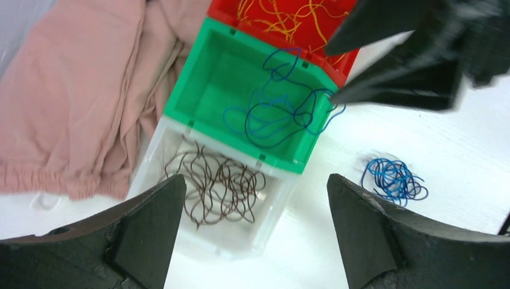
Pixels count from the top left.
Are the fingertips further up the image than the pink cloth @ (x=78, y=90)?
No.
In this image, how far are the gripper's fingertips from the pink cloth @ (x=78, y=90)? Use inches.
Roughly 11.4 inches.
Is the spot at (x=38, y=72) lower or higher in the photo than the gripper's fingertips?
Higher.
